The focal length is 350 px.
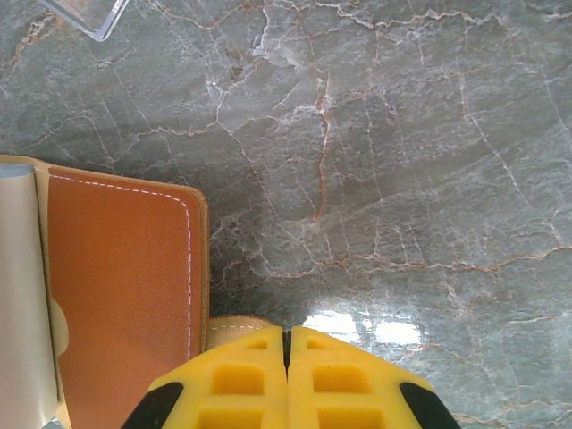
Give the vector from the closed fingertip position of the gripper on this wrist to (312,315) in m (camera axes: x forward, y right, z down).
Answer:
(0.024, 0.007, 0.000)

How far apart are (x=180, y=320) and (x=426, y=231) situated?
0.077 metres

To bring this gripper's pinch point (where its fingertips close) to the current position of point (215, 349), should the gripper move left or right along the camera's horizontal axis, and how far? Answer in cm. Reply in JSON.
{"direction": "left", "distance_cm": 1.7}

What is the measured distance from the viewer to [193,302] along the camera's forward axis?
96 millimetres

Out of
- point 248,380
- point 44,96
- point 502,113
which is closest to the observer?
point 248,380

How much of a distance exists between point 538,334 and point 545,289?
0.015m

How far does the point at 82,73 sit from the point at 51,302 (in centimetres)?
7.4

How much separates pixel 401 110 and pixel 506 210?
0.137 ft

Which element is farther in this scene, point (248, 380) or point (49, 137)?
point (49, 137)

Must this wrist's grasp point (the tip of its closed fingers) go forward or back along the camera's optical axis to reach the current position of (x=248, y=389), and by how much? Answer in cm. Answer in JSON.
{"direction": "back", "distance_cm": 2.2}

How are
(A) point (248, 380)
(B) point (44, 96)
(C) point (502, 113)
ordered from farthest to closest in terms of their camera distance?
1. (B) point (44, 96)
2. (C) point (502, 113)
3. (A) point (248, 380)

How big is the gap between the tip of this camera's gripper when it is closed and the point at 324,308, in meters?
0.025

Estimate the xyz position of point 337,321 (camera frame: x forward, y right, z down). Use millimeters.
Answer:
(116, 16, 36)

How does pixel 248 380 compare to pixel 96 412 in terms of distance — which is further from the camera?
pixel 96 412

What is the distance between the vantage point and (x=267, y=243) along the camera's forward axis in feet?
0.374

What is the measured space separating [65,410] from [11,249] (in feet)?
0.196

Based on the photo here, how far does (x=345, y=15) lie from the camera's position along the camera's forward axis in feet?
0.315

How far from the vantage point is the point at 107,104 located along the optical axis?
4.43 inches

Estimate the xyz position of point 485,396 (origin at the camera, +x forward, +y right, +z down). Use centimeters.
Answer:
(11.3, 6.4, 6.1)

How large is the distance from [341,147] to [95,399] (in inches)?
4.49

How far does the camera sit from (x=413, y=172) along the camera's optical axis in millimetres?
102

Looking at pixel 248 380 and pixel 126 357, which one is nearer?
pixel 248 380

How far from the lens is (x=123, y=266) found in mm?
99

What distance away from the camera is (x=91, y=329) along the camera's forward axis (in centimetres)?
10.8

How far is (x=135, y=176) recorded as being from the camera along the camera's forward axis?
116 millimetres

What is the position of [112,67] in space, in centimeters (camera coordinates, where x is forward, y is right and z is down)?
(11.0, -5.6, -4.6)

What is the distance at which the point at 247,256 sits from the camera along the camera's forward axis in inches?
4.57
